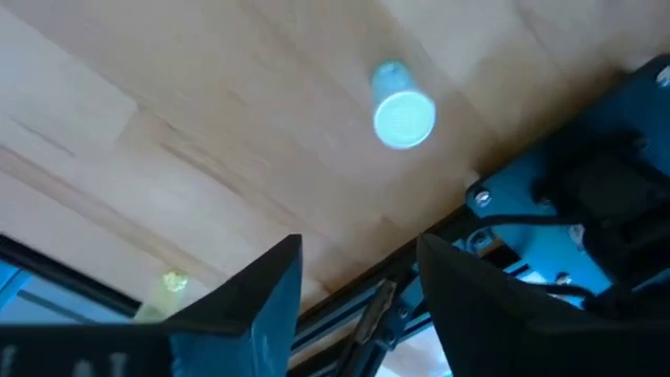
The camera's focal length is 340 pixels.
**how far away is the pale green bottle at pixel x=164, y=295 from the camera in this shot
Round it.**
33 cm

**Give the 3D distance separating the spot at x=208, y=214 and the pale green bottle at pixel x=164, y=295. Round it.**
12 cm

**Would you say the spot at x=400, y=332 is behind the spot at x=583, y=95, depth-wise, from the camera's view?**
yes

